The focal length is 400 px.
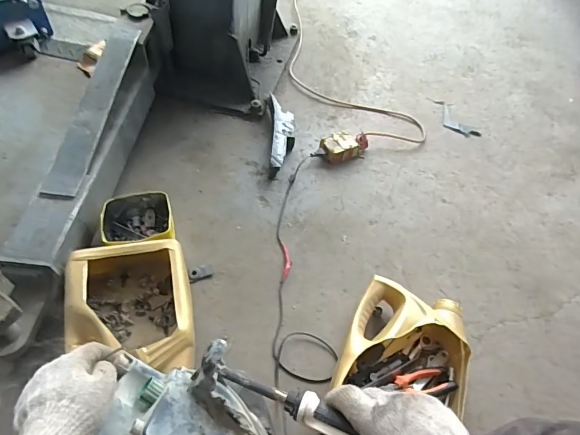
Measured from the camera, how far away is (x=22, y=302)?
700mm

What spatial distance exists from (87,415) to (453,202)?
0.903 meters

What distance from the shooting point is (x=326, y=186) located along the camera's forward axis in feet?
3.300

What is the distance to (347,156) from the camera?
3.467 feet

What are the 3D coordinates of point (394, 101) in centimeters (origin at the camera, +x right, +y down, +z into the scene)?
(31.6, -35.2, 123.7)

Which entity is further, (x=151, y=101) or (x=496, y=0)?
(x=496, y=0)

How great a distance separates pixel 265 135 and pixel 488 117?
2.250ft

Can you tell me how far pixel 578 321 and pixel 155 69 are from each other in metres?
1.172

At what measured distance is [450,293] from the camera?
2.799ft

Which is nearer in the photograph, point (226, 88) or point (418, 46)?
point (226, 88)

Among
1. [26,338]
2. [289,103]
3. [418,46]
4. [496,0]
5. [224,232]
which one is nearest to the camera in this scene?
[26,338]

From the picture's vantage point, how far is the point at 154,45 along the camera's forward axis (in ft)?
3.566

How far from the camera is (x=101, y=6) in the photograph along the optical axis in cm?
151.0

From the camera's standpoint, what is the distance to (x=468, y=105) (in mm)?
1274

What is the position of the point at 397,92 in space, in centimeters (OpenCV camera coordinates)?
(33.5, -39.4, 128.3)

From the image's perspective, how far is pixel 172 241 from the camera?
0.762 meters

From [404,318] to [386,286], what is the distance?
0.248 ft

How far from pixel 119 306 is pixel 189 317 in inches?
6.77

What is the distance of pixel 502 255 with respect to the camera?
94.9 centimetres

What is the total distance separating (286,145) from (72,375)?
75.7cm

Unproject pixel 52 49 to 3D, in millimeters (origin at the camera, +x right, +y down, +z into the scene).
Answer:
(-737, -522, 1229)

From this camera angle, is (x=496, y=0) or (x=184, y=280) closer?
(x=184, y=280)

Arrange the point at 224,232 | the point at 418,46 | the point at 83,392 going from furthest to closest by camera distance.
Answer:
1. the point at 418,46
2. the point at 224,232
3. the point at 83,392
